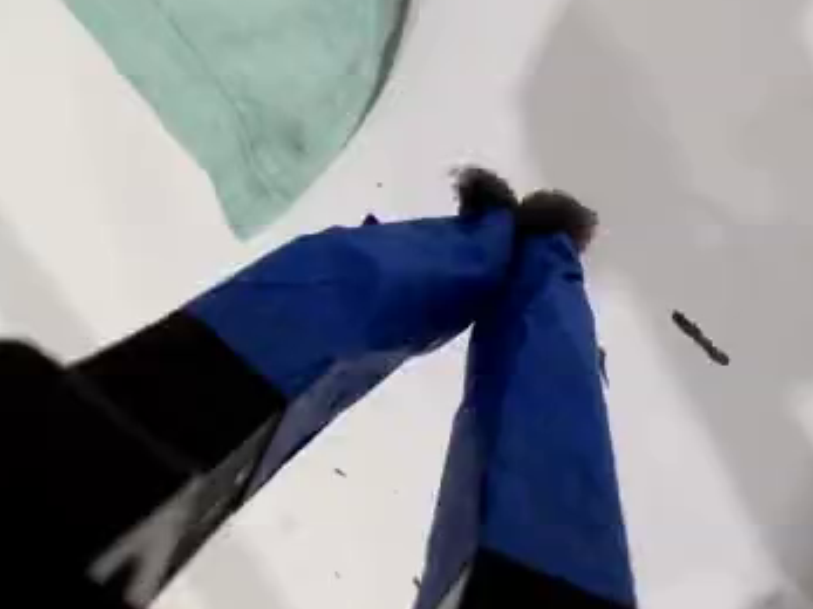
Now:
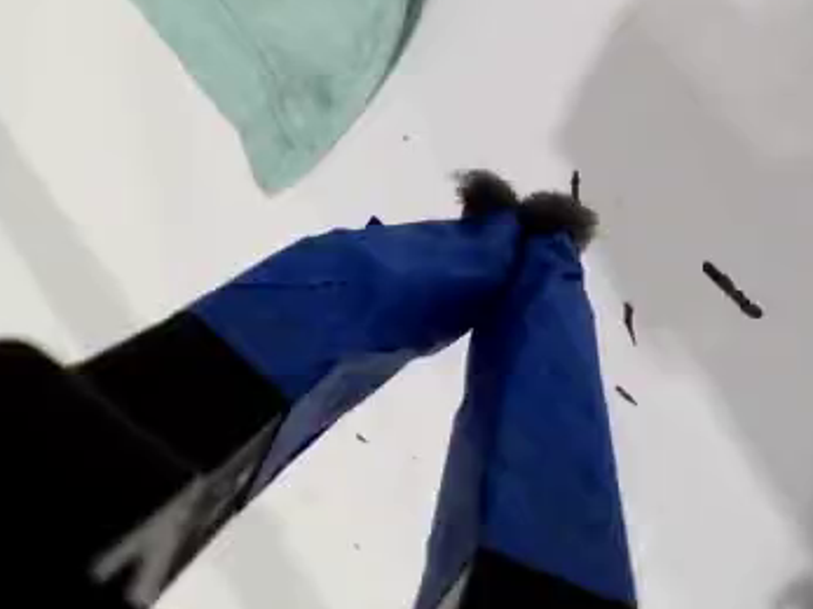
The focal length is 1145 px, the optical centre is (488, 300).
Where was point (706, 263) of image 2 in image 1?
[675, 313]
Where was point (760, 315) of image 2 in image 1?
[727, 361]
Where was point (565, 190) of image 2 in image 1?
hidden
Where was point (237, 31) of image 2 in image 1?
[206, 75]
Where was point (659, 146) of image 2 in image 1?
[632, 198]
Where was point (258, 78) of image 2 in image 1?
[229, 121]
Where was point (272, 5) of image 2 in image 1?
[242, 52]
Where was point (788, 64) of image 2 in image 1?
[755, 125]
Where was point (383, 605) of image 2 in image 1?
out of view
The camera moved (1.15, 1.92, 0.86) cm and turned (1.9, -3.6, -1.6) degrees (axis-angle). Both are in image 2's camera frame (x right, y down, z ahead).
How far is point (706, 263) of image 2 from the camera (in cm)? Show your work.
Match in image 1: (675, 313)
Lens distortion: small
With the camera's turn undone = (675, 313) rotated by (-1.9, 3.6, 1.6) degrees = (749, 358)
Disparity in y = 358 - 263 = 95 px
Pixels from centre = 358 - 300 = 58 px
Depth = (focal length * move down - pixels from centre * move ahead) / disparity = (1145 * 1.92 - 58 * 0.86) / 95 = (2198.4 - 49.88) / 95 = 2148.52 / 95 = 22.6 cm
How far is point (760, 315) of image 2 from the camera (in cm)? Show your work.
Match in image 1: (727, 361)
Lens distortion: small
With the camera's turn undone = (727, 361) rotated by (-1.9, 3.6, 1.6) degrees = (801, 408)
Disparity in y = 408 - 315 = 93 px
Pixels from centre = 408 - 300 = 108 px
Depth = (focal length * move down - pixels from centre * move ahead) / disparity = (1145 * 1.92 - 108 * 0.86) / 93 = (2198.4 - 92.88) / 93 = 2105.52 / 93 = 22.6 cm
